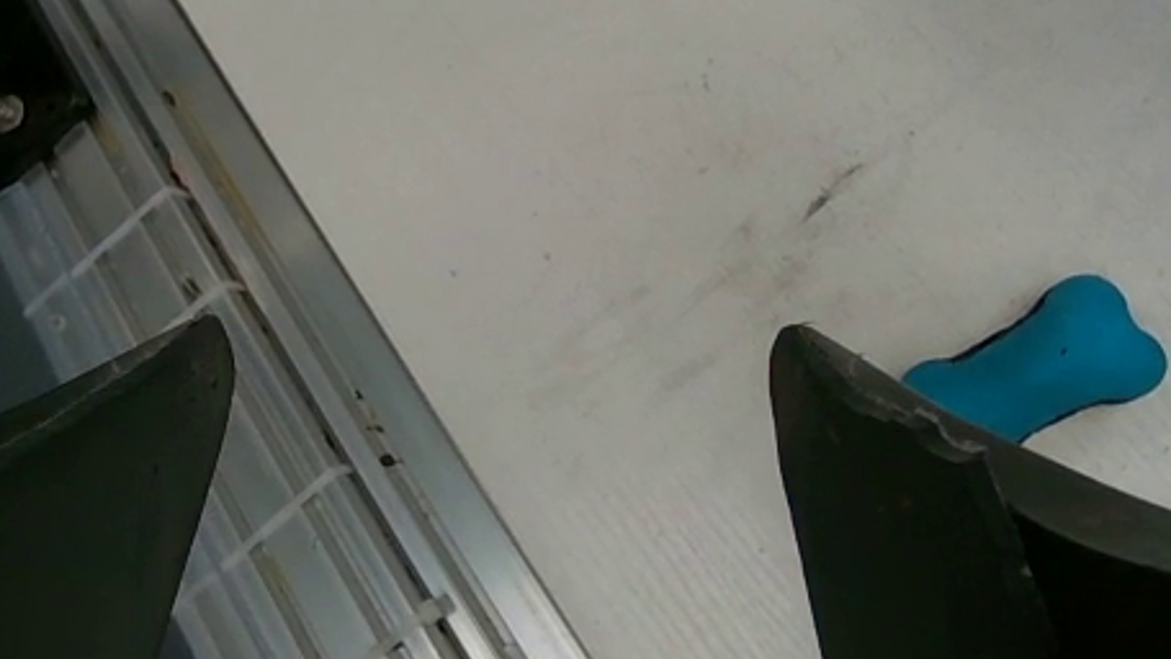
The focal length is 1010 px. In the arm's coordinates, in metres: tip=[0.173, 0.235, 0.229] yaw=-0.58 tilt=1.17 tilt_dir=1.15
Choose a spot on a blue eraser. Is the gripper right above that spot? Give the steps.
Blue eraser: pixel (1074, 356)
Where the gripper would land: (727, 429)
Offset right in the picture ≈ 0.106 m
Offset up in the picture ≈ 0.018 m
Picture right, in the arm's axes = (cos(yaw), sin(yaw)) = (cos(-0.58), sin(-0.58)) = (0.836, -0.548)
Picture up, in the arm's axes = (-sin(yaw), cos(yaw)) = (0.548, 0.836)
Move = offset right × picture right + offset up × picture up = 0.106 × (0.836, -0.548) + 0.018 × (0.548, 0.836) = (0.098, -0.043) m
New position = tip + move = (0.173, 0.235) + (0.098, -0.043) = (0.271, 0.192) m
Length of the move = √(0.098² + (-0.043)²) = 0.107 m
Lined up (within 0.02 m)? 0.107 ≥ 0.02, so no
